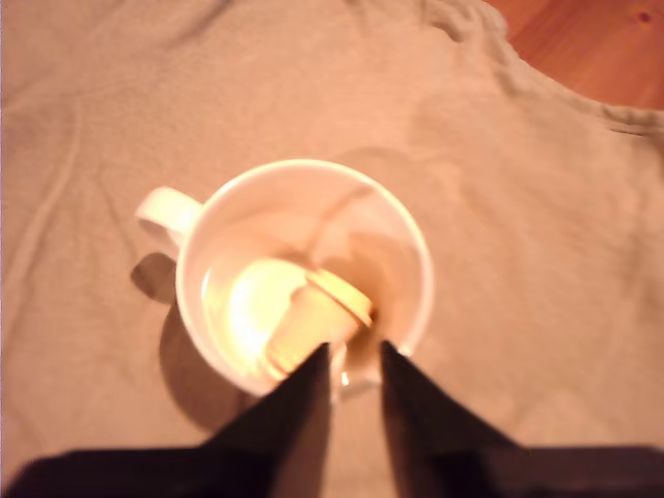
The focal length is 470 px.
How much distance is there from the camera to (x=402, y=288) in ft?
0.528

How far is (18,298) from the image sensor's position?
0.680ft

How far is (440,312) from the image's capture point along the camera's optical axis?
0.235 m

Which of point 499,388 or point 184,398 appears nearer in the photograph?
point 184,398

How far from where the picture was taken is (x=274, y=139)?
0.255 m

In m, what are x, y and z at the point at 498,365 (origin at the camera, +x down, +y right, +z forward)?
(0.055, 0.080, 0.230)

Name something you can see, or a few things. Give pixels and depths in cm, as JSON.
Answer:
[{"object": "coffee cup", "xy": [409, 232], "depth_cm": 16.1}]

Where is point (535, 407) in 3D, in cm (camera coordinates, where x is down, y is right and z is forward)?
(7.4, 9.6, 22.5)

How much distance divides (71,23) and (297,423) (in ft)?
0.901

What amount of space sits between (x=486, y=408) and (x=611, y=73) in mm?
246

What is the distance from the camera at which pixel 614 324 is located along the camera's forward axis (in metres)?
0.246

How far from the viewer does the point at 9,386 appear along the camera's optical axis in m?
0.195

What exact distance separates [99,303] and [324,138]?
0.141m

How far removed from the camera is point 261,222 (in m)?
0.178

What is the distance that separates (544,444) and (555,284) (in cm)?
8.1

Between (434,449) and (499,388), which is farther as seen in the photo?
(499,388)

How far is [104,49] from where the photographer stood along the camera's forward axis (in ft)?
0.845

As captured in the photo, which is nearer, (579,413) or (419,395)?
(419,395)
